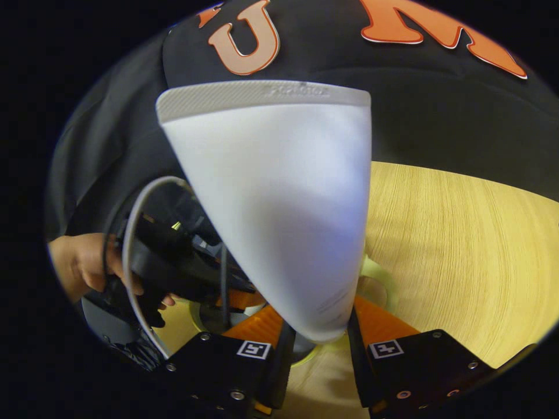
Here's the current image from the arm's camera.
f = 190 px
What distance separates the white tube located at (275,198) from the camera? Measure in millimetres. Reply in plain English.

Depth: 50 mm.

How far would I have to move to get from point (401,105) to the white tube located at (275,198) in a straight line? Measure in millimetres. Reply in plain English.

About 423 mm, straight-line.

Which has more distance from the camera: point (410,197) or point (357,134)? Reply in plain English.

Point (410,197), I'd say.

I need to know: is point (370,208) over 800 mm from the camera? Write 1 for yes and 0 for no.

0

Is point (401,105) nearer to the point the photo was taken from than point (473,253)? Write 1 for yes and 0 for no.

0

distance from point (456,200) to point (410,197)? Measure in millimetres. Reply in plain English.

Estimated: 120 mm.

